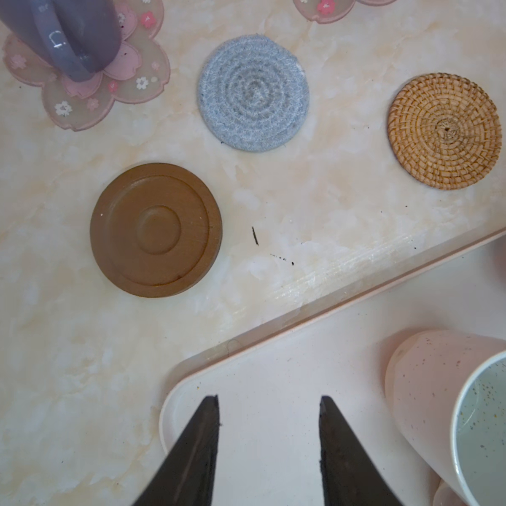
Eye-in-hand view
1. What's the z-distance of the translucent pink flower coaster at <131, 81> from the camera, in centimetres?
Around 26.7 cm.
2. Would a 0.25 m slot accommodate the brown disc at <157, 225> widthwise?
Yep
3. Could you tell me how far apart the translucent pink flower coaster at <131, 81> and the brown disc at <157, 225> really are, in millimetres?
Close to 135 mm.
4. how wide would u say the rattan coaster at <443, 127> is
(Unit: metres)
Approximately 0.108 m.
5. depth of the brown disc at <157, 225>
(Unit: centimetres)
The camera is 24.4 cm from the brown disc at <157, 225>.
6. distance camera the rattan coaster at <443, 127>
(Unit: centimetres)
Roughly 26.6 cm from the viewpoint.
